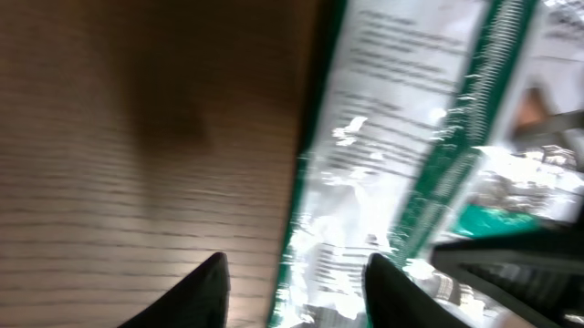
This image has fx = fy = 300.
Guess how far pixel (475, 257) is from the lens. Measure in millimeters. The camera is 142 mm from pixel (475, 257).
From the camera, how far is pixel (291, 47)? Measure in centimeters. Approximately 14.5 cm.
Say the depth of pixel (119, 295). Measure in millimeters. That's 141 mm.
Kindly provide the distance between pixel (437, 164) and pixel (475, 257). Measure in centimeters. It comes to 6.4 cm.
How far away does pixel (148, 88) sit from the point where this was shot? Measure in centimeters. 12.7 cm or so.
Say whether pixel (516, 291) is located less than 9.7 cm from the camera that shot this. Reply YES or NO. NO.
